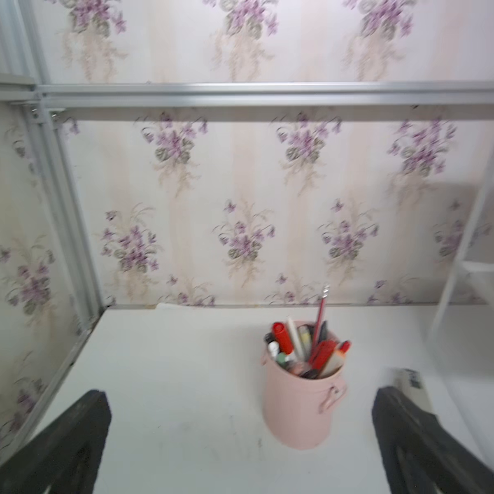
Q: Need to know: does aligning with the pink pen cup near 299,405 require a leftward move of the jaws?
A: no
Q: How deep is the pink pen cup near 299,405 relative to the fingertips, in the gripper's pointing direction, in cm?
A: The pink pen cup near 299,405 is 14.0 cm ahead.
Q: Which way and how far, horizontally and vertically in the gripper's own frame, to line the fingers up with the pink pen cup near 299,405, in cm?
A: The gripper should go 6.3 cm to the right and 20.7 cm down.
